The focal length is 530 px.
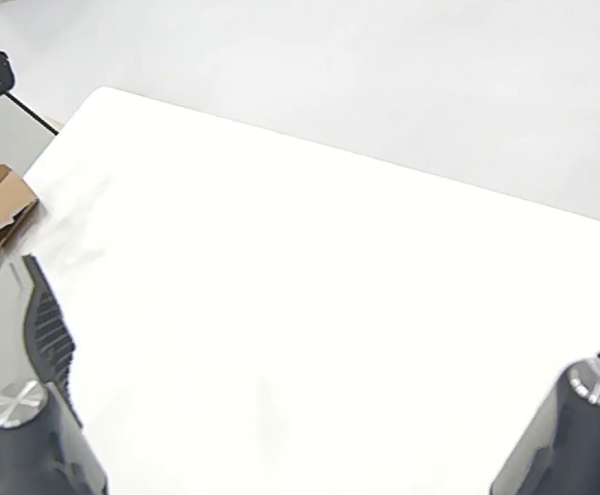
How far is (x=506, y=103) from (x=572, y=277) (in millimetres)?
1029

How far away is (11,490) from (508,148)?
1.166m

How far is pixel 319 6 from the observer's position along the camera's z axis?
1.855m

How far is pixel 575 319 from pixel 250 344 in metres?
0.209

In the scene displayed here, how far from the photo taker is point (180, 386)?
0.386 m

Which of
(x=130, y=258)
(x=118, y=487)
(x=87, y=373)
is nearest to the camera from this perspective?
(x=118, y=487)

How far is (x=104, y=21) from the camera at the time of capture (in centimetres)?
319.4

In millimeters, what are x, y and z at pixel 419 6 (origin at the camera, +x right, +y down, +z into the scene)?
(357, -749, 1542)

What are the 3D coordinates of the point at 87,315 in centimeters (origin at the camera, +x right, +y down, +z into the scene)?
(-20.3, 6.2, 50.2)

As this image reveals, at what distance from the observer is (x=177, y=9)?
2599 millimetres

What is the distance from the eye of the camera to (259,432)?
1.070 feet

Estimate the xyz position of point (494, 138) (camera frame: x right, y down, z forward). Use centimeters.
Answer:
(43.0, -24.9, 113.5)

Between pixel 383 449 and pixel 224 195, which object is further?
pixel 224 195

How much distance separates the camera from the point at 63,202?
65.8 centimetres

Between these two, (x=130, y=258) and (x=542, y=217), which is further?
(x=130, y=258)

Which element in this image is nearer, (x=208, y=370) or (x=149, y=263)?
(x=208, y=370)

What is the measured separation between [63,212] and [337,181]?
40.4 centimetres

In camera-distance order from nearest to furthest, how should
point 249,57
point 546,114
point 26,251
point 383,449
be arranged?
point 383,449 < point 26,251 < point 546,114 < point 249,57

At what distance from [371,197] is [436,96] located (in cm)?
104.1

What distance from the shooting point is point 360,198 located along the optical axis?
1.225 feet

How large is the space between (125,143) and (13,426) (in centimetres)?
61.6

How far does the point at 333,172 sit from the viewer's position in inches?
15.88

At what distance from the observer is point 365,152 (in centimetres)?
134.5
